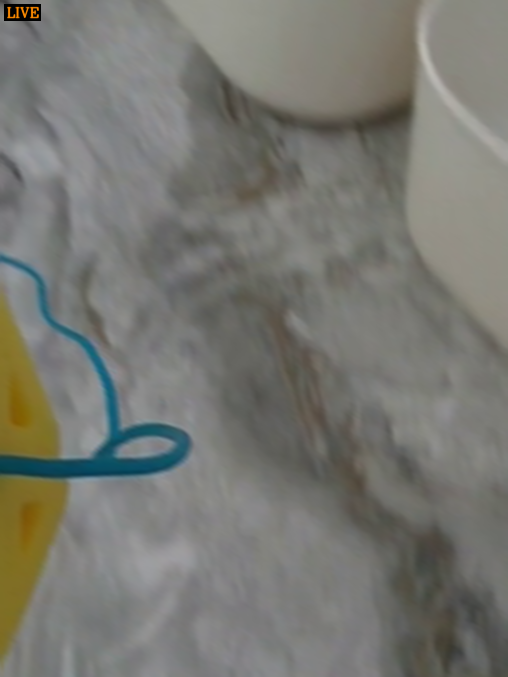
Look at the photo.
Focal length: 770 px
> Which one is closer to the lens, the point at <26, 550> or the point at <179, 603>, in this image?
point at <26, 550>
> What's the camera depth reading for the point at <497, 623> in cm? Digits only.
20.5
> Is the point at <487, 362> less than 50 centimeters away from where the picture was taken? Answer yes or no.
yes
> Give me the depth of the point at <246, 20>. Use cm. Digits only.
28.3
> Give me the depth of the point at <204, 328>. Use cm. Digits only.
26.4
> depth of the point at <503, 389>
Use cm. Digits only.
24.9
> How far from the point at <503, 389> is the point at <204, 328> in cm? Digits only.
10.2
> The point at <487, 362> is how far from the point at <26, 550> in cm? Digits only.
20.4
